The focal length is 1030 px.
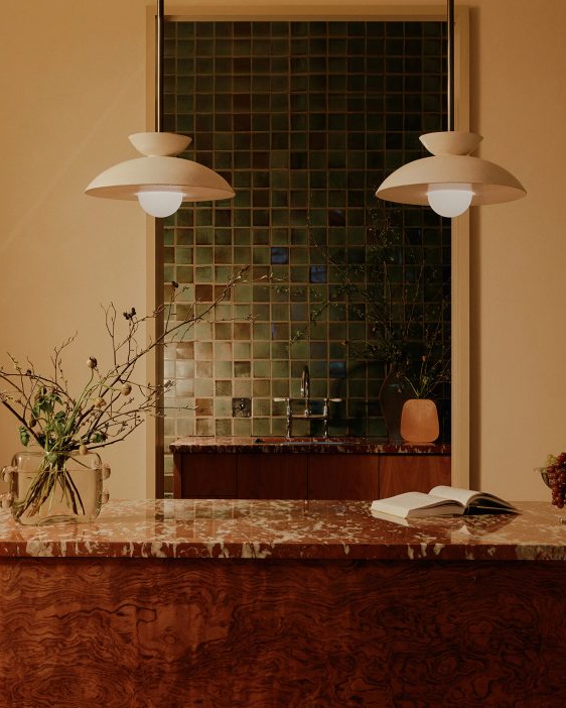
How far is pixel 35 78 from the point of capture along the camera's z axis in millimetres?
4439

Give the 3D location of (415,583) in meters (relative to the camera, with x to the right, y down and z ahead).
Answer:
(0.31, 0.53, 2.34)

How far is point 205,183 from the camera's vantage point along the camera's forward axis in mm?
2536

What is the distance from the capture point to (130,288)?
14.4ft

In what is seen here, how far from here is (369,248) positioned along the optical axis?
5.53 metres

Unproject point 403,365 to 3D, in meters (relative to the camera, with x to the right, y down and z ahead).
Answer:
(0.64, 0.06, 5.44)

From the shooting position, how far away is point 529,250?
4.30m

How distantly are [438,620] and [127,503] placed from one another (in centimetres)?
114

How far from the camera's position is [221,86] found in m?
5.45

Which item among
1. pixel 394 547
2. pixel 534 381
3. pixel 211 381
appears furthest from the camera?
pixel 211 381

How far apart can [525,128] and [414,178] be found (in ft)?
6.85

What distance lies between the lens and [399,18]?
172 inches

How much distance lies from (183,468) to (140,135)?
7.01ft

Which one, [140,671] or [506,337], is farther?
[506,337]

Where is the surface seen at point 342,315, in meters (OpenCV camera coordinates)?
(0.32, -0.21, 5.54)

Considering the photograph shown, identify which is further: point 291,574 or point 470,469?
point 470,469

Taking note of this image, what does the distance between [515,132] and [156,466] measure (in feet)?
6.72

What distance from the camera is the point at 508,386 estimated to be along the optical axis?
429cm

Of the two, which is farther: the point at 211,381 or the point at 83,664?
the point at 211,381

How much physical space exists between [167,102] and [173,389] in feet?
4.81

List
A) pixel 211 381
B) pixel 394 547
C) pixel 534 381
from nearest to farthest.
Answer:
pixel 394 547 → pixel 534 381 → pixel 211 381

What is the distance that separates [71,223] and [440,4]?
5.84 ft

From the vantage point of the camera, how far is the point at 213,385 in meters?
5.45
